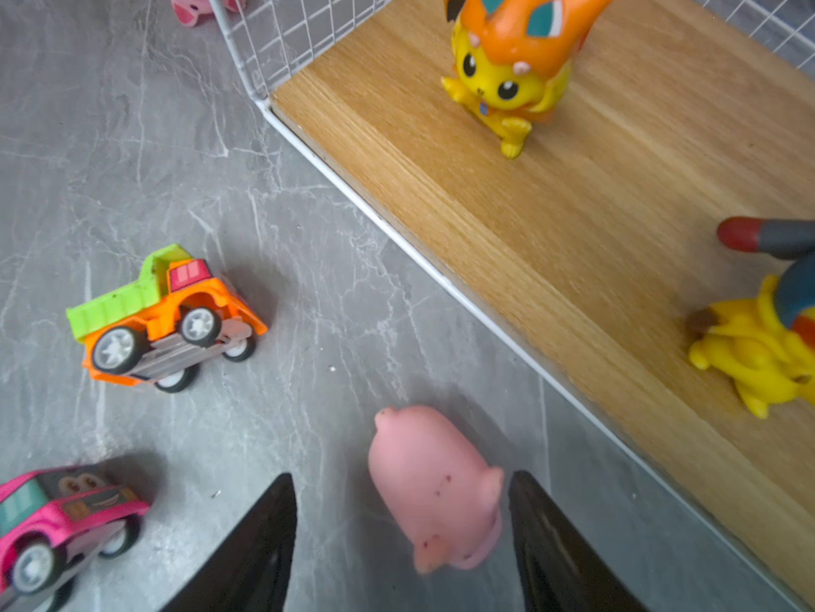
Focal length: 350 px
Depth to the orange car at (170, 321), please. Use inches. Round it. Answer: around 4 in
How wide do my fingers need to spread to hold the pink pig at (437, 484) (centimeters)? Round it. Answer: around 3 cm
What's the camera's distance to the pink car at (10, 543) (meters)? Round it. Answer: around 0.09 m
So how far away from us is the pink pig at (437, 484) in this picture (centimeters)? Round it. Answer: around 10 cm
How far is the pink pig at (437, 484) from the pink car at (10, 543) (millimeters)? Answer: around 108 mm
